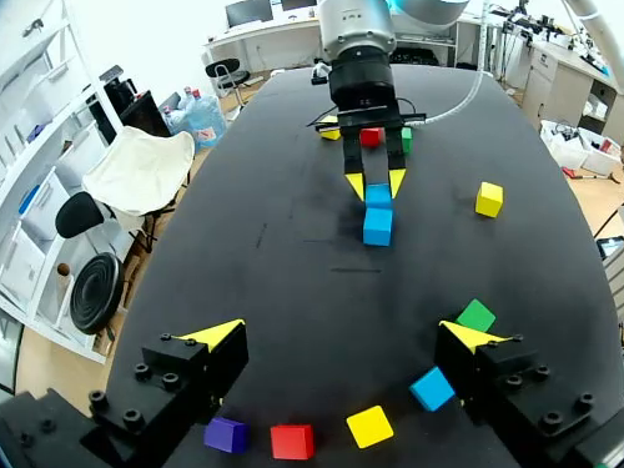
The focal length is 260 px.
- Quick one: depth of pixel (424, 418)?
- 17.9 cm
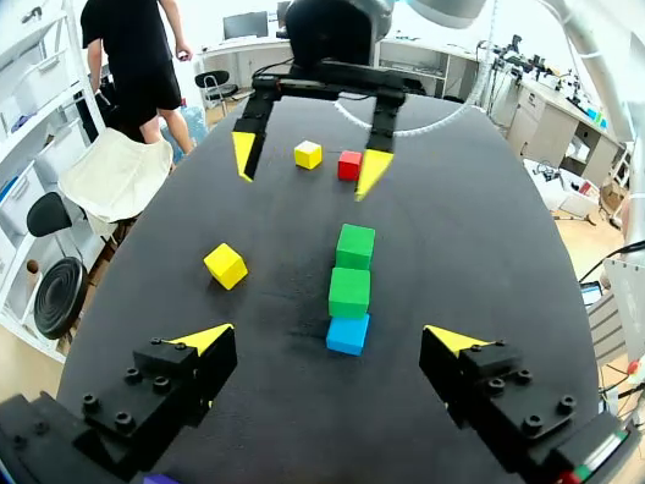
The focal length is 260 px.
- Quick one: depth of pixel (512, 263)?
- 26.7 cm
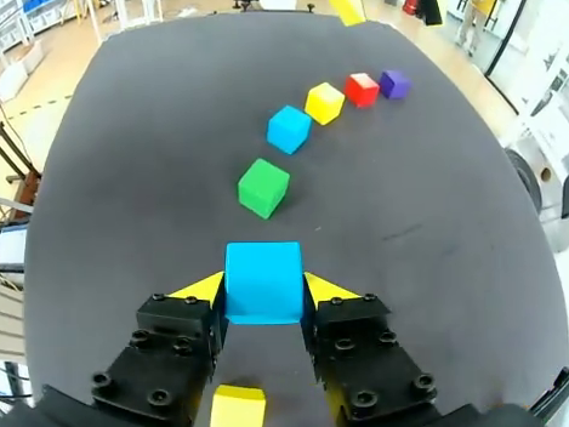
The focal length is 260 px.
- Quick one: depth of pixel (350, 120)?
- 28.3 cm
